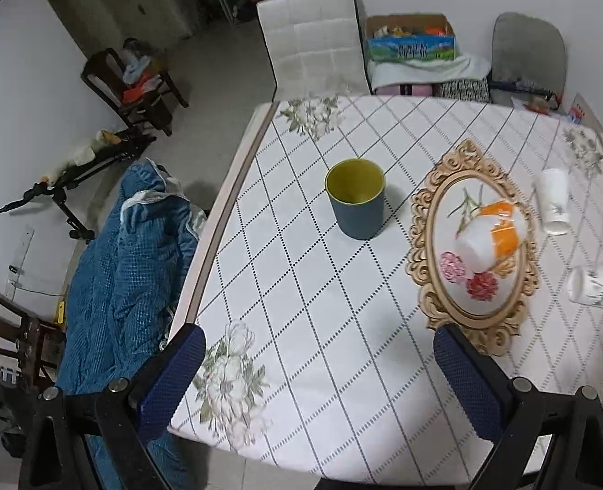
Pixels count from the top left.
Which of point <314, 231> or point <185, 122> is the shorter distance from the camera? Return JSON.
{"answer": "point <314, 231>"}

Tell me the depth offset from point <487, 436> to point <220, 426>. Measure in inches. Return JSON.
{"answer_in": 10.4}

Depth to point <371, 329>, please. Measure in inches. Return JSON.
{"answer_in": 13.3}

camera to point <318, 290> distance pls
Measure in inches. Return JSON.
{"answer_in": 14.9}

How far back from the lens is point <523, 326>? Measure in inches. Return JSON.
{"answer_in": 10.9}

